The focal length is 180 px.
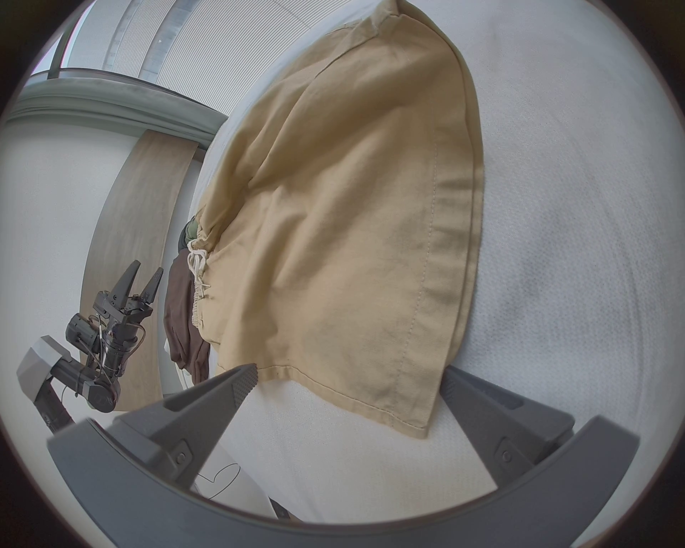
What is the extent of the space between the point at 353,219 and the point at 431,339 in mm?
81

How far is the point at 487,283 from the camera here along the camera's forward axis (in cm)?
6.8

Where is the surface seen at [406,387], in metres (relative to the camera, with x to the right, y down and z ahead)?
(0.033, 0.058, 0.083)

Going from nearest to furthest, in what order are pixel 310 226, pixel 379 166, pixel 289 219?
pixel 379 166, pixel 310 226, pixel 289 219

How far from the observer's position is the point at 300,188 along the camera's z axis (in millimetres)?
150

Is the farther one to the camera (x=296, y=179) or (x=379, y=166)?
(x=296, y=179)

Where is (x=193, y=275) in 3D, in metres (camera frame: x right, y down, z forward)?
(-0.311, 0.002, 0.322)

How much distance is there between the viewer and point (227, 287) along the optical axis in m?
0.24

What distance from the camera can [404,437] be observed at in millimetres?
77

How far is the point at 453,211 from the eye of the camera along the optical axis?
0.08 metres

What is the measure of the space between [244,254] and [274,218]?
89mm

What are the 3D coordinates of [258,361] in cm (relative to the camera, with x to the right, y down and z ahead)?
(-7.2, 7.5, 14.2)

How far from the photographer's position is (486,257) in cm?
6.9

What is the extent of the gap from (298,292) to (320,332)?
0.119ft

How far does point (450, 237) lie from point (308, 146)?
117 millimetres

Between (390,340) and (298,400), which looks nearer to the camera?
(390,340)

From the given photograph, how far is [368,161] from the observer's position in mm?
99

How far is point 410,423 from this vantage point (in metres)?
0.08

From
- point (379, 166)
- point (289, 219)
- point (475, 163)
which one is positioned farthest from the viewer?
point (289, 219)

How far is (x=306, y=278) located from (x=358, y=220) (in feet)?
0.18

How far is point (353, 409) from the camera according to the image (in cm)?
9.9

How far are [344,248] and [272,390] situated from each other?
15.1 centimetres

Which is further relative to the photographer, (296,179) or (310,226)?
(296,179)
